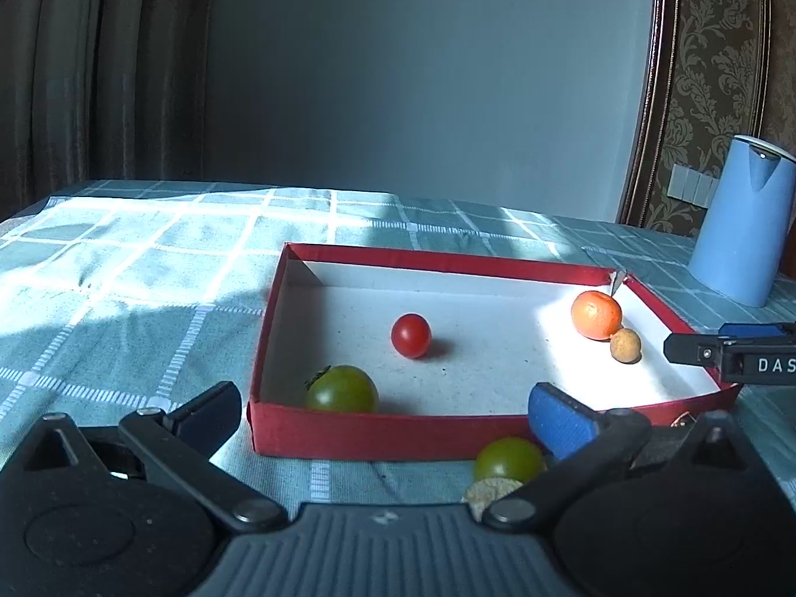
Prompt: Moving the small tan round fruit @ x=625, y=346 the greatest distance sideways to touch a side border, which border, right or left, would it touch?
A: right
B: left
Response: B

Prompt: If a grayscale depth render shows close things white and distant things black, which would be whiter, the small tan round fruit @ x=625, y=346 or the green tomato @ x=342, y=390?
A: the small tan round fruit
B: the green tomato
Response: B

